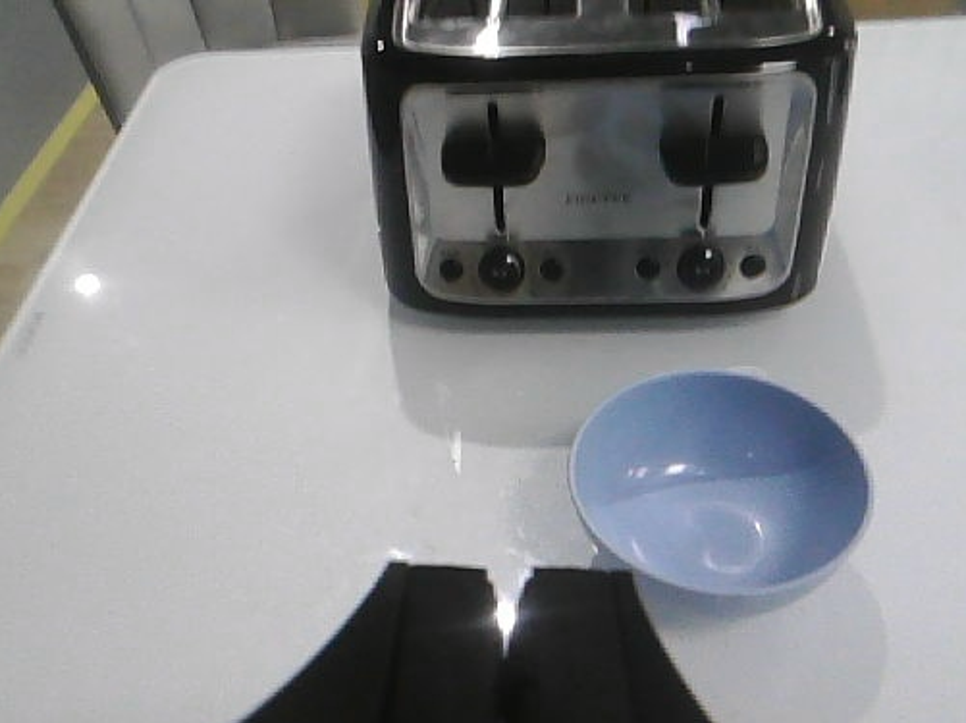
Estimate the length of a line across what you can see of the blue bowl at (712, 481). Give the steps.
Physical size: about 13.2 cm
Opposite edges: (571, 483), (868, 483)
Size in the image = 868 - 571 = 297 px
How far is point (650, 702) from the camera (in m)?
0.088
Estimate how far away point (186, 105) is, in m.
0.808
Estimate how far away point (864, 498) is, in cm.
41.6
